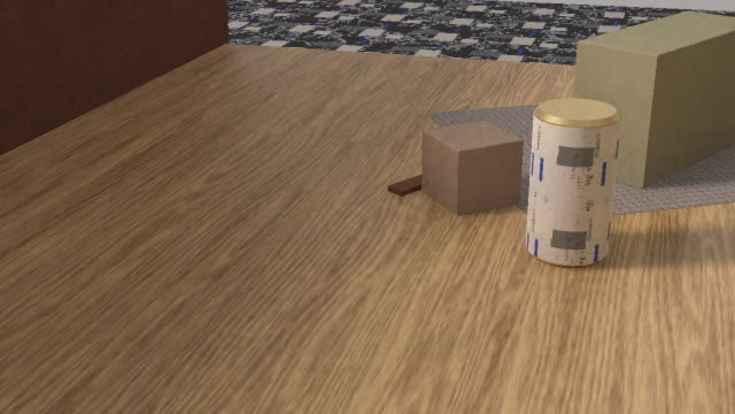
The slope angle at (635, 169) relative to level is 90 deg.
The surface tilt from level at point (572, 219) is 90 deg.
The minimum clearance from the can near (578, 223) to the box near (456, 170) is 7.0 cm.
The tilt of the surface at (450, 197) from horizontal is 90 deg.
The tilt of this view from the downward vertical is 67 deg.
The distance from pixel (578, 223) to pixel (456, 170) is 13.9 cm.
